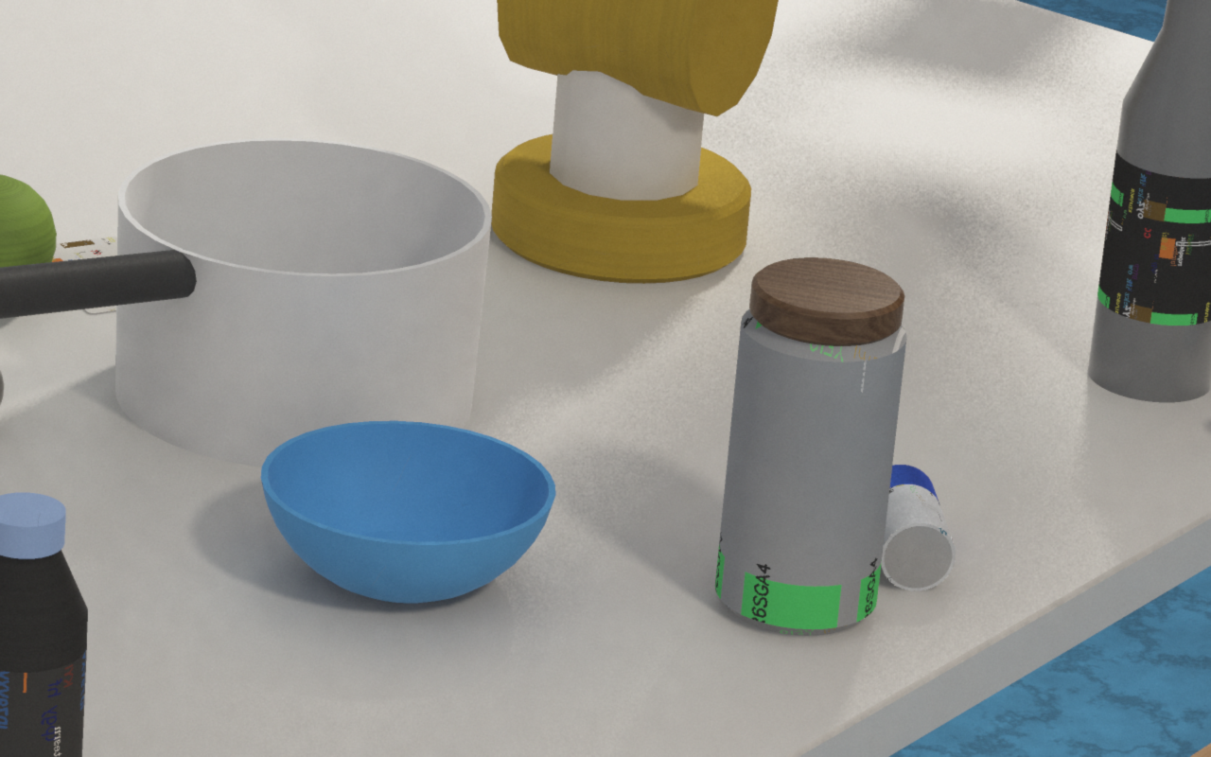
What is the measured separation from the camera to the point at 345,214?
7.573 feet

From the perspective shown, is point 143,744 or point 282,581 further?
point 282,581

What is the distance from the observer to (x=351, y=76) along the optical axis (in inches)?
104.82

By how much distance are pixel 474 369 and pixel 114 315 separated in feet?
0.645

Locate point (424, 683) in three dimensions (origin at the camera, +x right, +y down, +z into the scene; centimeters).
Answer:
(-7.4, 12.5, 200.1)

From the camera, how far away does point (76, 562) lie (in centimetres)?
207.9

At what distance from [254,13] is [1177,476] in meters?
0.717

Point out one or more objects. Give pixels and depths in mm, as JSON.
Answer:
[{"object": "battery", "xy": [915, 533], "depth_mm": 2108}, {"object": "jar", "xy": [811, 446], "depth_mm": 2029}]

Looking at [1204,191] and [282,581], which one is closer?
[282,581]

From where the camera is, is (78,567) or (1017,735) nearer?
(78,567)

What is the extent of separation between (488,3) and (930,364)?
0.534 metres

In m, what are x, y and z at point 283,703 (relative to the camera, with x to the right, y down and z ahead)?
(-0.130, 0.131, 1.975)

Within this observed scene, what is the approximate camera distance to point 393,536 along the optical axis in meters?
2.118

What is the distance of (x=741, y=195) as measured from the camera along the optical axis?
8.028ft

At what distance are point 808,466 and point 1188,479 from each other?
288mm

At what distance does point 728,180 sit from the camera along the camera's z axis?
8.082 ft

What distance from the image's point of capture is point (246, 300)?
2152mm

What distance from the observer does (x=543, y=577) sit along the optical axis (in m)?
2.102
